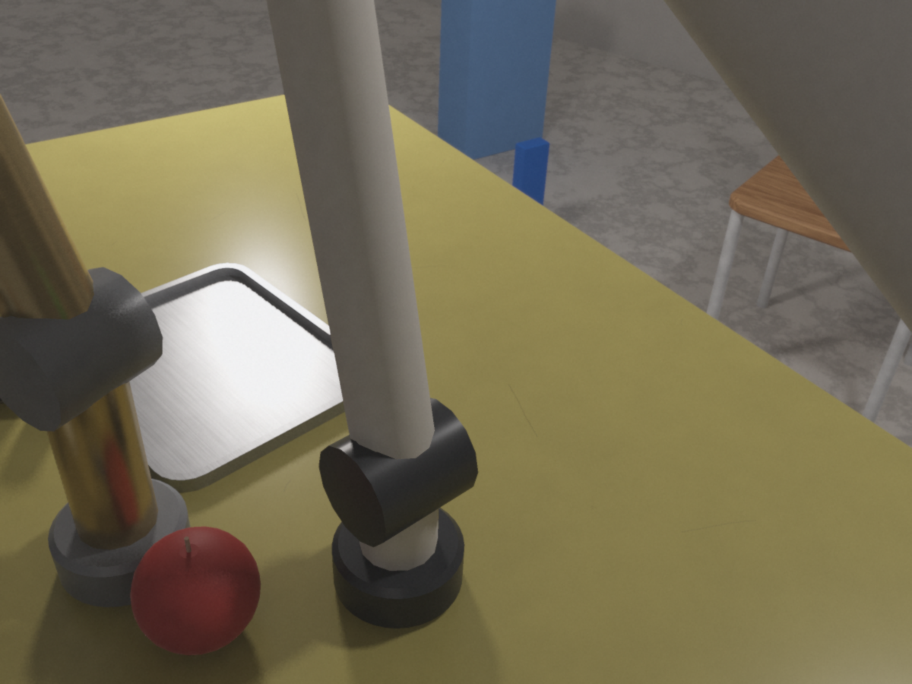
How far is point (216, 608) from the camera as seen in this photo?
0.48 m

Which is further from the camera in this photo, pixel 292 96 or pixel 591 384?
pixel 591 384

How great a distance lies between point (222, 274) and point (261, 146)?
0.29 metres

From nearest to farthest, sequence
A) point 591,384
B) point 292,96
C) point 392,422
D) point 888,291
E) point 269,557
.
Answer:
point 888,291 < point 292,96 < point 392,422 < point 269,557 < point 591,384

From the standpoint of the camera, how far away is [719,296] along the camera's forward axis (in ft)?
6.57

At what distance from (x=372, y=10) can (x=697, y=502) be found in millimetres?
400

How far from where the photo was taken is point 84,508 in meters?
0.51

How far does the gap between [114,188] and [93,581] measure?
1.842 ft

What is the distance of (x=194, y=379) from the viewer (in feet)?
2.32

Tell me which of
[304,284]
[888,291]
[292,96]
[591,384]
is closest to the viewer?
[888,291]

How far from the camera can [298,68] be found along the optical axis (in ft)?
1.28

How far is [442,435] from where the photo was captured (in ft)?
1.62

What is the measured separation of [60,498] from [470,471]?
294 millimetres

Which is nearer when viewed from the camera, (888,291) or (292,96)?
(888,291)

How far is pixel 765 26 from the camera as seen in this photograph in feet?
0.43

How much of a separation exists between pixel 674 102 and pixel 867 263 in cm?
362.8

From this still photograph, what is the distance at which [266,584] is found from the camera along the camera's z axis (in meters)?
0.56

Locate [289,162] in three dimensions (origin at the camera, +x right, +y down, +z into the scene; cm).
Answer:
(-19.1, -20.6, 103.6)

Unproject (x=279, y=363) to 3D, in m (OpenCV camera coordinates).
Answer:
(-0.142, 0.017, 0.729)

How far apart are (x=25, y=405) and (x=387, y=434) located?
7.20 inches

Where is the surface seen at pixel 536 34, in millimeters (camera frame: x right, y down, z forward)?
(262, -993, 2923)

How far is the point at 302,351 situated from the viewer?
743mm
